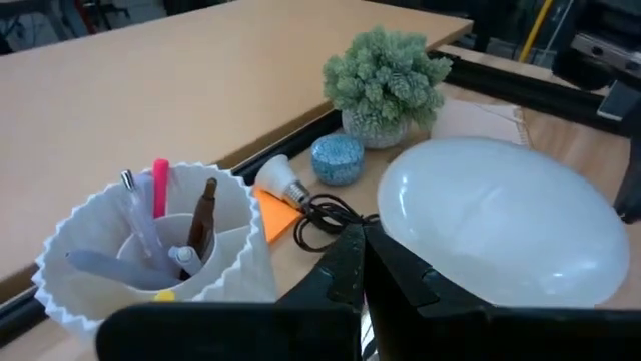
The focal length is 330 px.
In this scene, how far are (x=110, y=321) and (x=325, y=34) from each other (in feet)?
2.84

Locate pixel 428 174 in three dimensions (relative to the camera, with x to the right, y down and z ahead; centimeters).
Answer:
(4.9, -0.4, 15.1)

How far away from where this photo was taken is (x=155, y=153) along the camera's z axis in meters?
0.45

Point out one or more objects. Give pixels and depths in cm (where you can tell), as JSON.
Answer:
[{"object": "black cord", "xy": [319, 217]}, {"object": "dome", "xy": [501, 217], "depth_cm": 13.6}, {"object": "small spare bulb", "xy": [282, 179], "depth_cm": 34.8}]

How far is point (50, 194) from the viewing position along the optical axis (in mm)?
393

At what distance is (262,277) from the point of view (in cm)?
19.6

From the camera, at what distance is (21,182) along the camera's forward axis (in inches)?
16.13

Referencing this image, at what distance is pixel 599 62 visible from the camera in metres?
0.20

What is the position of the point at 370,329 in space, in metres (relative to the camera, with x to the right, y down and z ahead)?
(0.037, 0.116, 0.258)

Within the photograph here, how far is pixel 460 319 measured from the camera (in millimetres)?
43

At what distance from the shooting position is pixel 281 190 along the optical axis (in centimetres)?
34.8

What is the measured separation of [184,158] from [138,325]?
1.447ft

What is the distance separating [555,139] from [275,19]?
76.8 cm

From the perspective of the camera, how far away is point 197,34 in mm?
829

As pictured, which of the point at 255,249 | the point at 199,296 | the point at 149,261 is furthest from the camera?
the point at 149,261

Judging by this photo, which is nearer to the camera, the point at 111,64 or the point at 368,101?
the point at 368,101

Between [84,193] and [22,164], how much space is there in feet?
0.43

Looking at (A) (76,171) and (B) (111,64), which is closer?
(A) (76,171)
